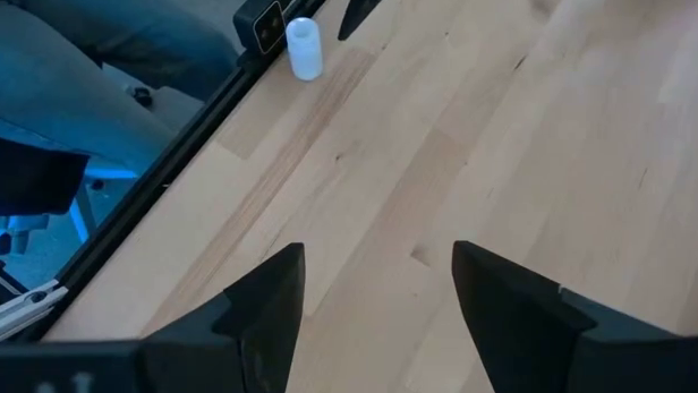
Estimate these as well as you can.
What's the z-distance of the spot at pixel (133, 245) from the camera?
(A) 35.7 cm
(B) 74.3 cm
(A) 35.7 cm
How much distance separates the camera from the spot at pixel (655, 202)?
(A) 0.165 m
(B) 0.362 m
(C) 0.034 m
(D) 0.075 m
(B) 0.362 m
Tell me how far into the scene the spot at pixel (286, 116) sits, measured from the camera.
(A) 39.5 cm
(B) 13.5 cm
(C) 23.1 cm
(A) 39.5 cm
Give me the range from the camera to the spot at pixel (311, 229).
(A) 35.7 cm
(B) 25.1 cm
(A) 35.7 cm
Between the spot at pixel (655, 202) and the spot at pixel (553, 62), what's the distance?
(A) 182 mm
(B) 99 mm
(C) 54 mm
(A) 182 mm
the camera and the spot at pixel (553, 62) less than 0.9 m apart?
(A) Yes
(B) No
(A) Yes
